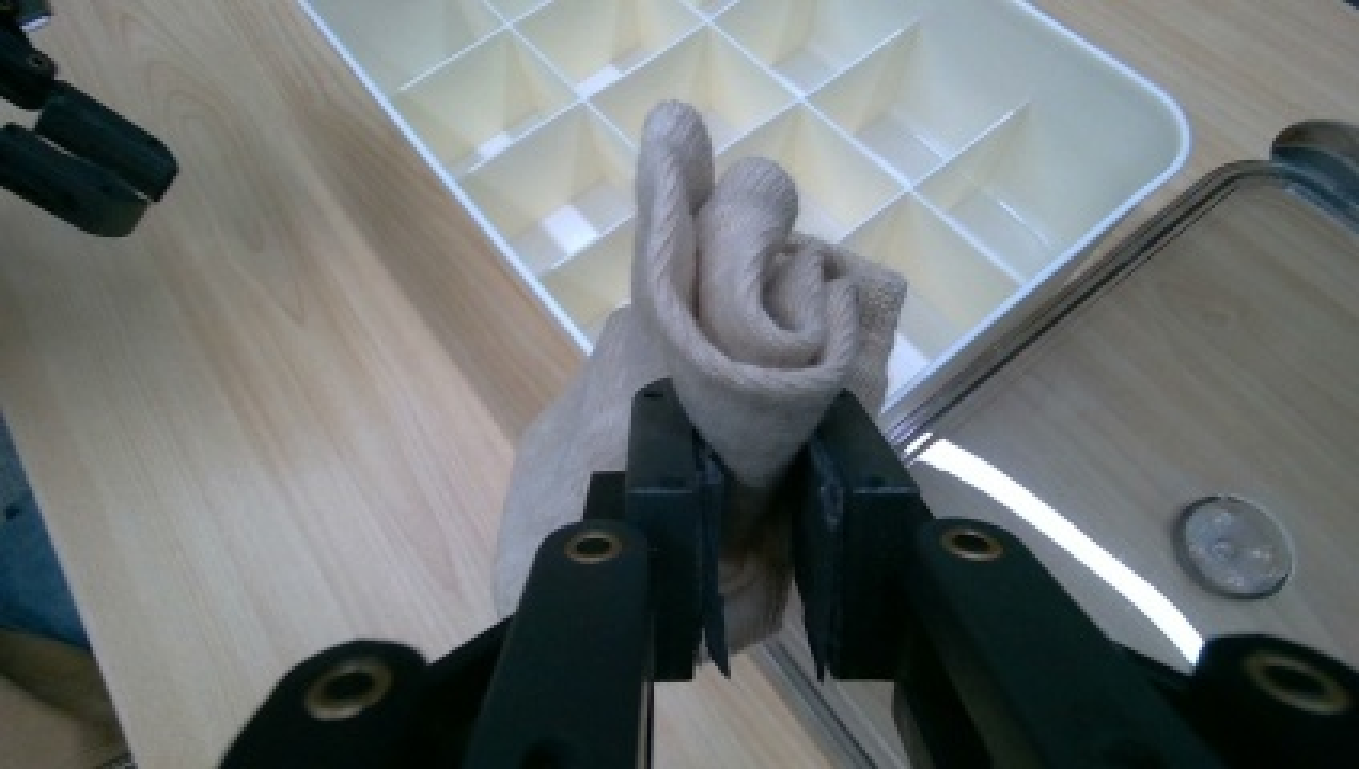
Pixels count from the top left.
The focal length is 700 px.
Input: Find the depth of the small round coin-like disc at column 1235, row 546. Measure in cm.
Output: I'd say 24.0 centimeters.
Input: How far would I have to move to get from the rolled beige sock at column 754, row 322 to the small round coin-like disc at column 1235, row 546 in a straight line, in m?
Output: Looks like 0.253 meters.
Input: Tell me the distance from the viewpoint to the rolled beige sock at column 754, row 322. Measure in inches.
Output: It's about 3.1 inches away.
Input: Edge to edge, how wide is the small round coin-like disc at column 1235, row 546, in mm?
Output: It's about 38 millimeters across.
